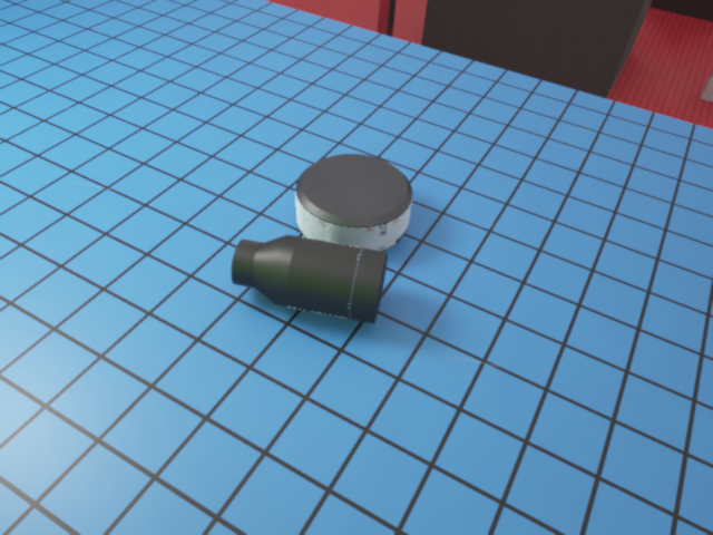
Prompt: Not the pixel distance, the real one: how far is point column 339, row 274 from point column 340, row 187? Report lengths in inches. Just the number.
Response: 3.7

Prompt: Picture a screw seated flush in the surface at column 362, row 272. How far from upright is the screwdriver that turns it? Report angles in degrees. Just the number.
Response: 25

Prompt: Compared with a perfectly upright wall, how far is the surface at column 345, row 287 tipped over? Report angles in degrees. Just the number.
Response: 38

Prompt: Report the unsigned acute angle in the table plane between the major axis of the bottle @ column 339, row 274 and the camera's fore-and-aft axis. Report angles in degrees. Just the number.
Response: 82

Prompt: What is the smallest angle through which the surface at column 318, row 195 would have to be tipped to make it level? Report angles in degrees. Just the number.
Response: 0

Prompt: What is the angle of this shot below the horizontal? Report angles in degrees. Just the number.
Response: 45

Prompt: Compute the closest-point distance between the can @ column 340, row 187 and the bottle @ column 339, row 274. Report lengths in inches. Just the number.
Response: 0.8

